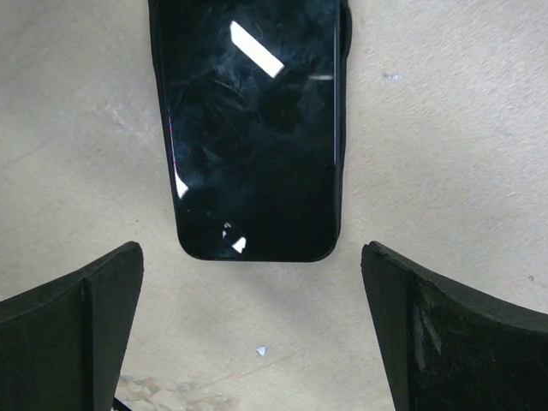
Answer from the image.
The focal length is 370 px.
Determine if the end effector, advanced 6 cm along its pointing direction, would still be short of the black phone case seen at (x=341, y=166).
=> no
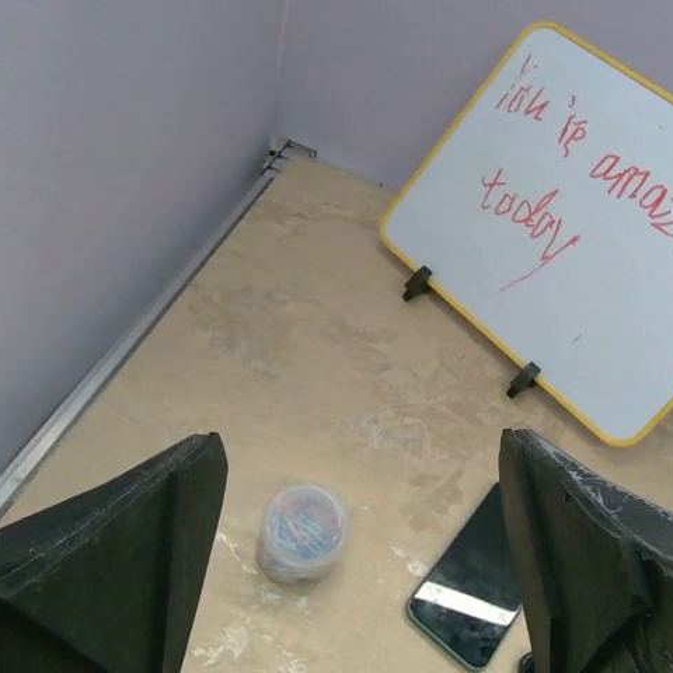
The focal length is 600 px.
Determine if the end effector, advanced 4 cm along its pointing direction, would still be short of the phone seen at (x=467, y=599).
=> yes
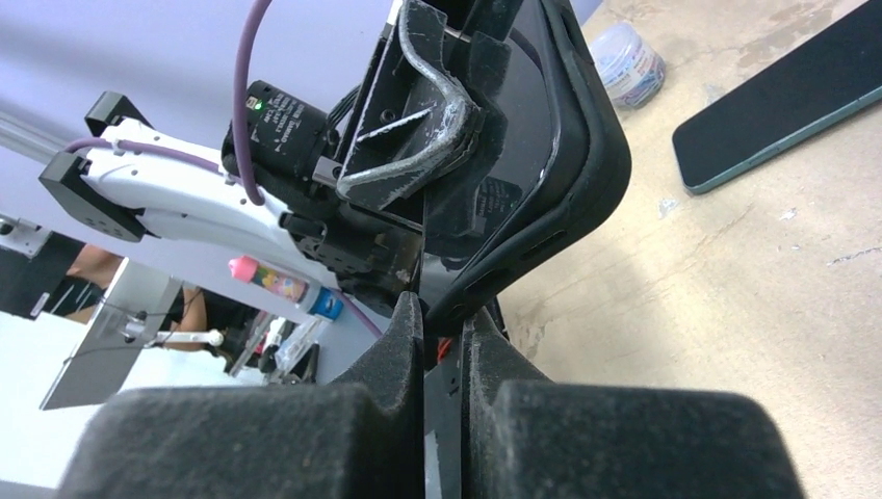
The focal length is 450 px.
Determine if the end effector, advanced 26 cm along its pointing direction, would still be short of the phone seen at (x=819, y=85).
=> no
